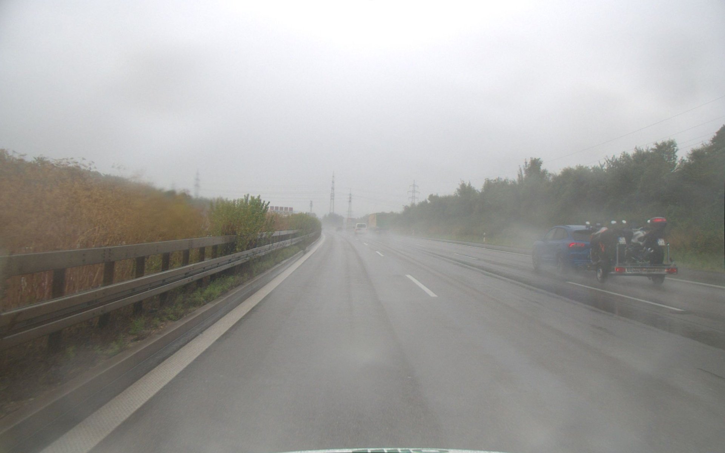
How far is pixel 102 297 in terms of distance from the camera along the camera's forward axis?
6.86 m

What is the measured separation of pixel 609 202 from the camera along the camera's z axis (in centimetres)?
4767

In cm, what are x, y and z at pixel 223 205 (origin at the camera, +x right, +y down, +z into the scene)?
(-391, -43, 1648)

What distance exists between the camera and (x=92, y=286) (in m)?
8.11

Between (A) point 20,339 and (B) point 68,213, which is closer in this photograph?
(A) point 20,339

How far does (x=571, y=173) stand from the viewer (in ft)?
190

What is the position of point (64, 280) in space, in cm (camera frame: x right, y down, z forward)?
(-334, 61, 670)

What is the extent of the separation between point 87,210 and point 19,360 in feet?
6.35

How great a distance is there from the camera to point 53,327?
5.41 metres

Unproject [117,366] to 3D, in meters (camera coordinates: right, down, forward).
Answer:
(-2.53, 1.38, 6.14)

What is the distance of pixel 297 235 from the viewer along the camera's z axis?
40.1 meters

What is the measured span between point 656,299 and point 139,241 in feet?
40.7

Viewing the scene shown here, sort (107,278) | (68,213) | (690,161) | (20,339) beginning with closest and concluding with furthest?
1. (20,339)
2. (68,213)
3. (107,278)
4. (690,161)

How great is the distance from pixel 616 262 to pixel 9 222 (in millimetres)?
13975

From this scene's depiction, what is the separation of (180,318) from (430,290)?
23.2 feet

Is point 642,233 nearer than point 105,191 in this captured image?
No

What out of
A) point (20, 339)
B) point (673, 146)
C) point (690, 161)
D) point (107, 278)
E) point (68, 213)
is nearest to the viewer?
point (20, 339)

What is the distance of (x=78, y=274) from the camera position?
317 inches

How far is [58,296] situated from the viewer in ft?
22.1

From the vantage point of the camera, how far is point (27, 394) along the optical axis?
4.89 meters

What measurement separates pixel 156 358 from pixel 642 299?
12.6 m

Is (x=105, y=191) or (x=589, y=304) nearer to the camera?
(x=105, y=191)

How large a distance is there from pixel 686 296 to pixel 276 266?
1232cm
